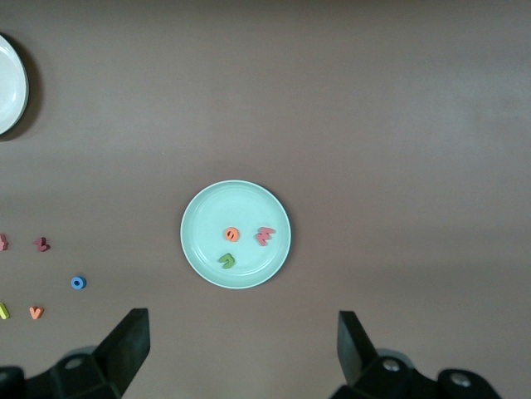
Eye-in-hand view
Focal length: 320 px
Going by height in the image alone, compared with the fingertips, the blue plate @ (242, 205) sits higher.
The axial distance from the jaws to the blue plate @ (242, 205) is 0.421 metres.
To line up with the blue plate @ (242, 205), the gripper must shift left.
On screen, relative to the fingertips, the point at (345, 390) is lower.
